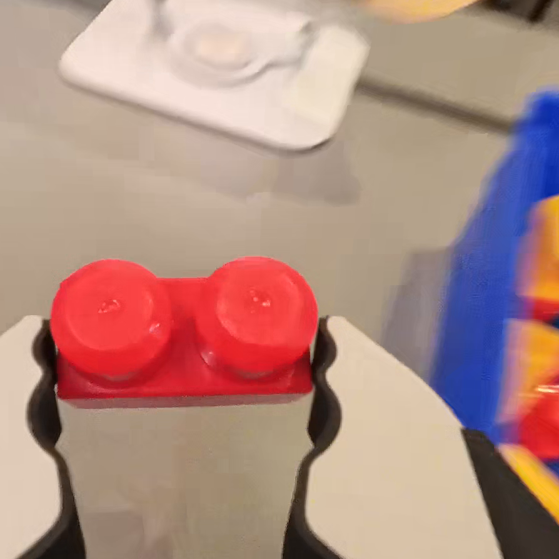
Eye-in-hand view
pixel (206, 14) depth (from camera) = 485 millimetres
which farther pixel (142, 421) or pixel (118, 10) = pixel (118, 10)
Euclidean distance pixel (206, 14) to pixel (118, 10) = 78 millimetres
farther from viewpoint pixel (13, 511) vs pixel (307, 127) = pixel (307, 127)
depth of pixel (135, 90) = 407 millimetres
pixel (68, 518) distance to camera = 63 millimetres
est. distance pixel (142, 421) to pixel (135, 90) = 273 millimetres
